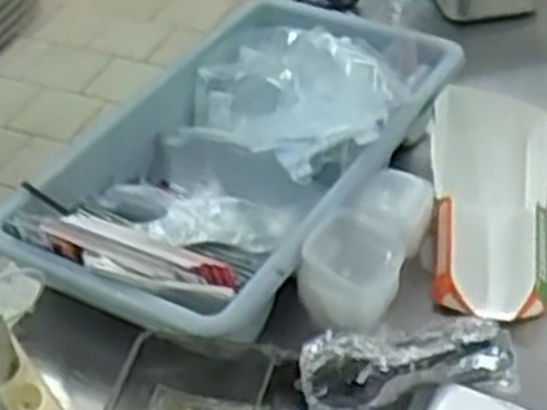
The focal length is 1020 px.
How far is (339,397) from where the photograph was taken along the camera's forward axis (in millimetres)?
827

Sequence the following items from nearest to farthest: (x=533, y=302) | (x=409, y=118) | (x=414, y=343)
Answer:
1. (x=414, y=343)
2. (x=533, y=302)
3. (x=409, y=118)

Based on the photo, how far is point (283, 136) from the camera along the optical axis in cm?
104.4

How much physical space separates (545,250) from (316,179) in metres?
0.236

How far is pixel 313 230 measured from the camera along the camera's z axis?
94.0 cm

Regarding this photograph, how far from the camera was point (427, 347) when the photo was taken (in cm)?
86.3

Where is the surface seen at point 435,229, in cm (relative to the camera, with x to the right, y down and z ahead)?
(15.8, 2.4, 99.8)

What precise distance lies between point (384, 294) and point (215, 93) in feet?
1.241

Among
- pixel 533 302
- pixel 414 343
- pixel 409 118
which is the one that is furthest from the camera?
pixel 409 118

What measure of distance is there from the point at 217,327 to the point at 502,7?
2.620 ft

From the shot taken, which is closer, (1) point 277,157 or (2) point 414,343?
(2) point 414,343

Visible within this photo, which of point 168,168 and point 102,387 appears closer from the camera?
point 102,387

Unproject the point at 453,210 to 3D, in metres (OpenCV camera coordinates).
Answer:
(0.177, 0.005, 1.004)

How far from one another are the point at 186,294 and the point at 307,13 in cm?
51.4

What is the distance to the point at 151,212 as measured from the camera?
3.277 ft

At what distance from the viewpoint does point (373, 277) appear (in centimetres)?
90.8

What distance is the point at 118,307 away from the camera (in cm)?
90.7

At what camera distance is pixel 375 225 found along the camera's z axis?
3.109 ft

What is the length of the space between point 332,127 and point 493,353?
0.956ft

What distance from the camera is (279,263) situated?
899 millimetres

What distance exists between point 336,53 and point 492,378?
42.9cm

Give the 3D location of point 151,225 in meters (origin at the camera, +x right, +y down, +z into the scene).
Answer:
(-0.119, 0.020, 0.989)

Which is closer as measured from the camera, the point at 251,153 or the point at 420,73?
the point at 251,153
